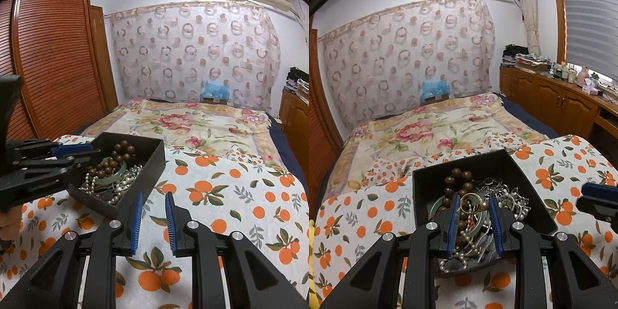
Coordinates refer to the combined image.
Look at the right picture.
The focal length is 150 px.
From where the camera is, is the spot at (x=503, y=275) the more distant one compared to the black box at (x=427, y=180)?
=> nope
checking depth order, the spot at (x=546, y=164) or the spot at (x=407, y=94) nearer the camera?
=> spot at (x=546, y=164)
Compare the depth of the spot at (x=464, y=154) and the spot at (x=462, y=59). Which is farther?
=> spot at (x=462, y=59)
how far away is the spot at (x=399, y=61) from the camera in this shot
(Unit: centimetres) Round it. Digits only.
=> 142
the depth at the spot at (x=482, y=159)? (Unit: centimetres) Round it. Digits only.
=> 19
